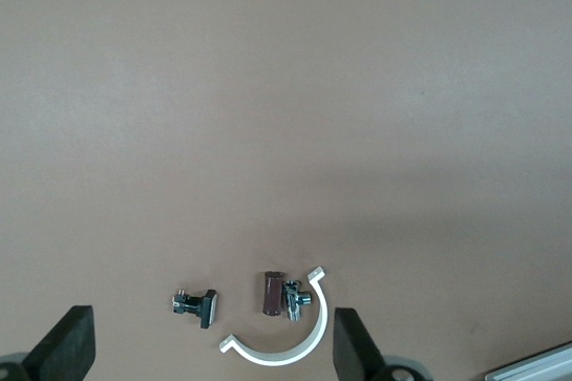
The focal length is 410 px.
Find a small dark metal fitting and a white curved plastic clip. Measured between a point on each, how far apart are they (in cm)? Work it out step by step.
Small dark metal fitting: pixel (272, 308), depth: about 60.9 cm
White curved plastic clip: pixel (291, 356), depth: about 62.9 cm
Difference in the image plane: about 8.8 cm
Depth difference = 62.9 - 60.9 = 2.0 cm
Straight-line distance = sqrt(difference in the image plane^2 + depth difference^2) = sqrt(8.8^2 + 2.0^2) = 9.0 cm
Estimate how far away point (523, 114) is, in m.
0.612
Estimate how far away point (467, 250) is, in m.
0.633
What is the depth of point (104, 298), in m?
0.631
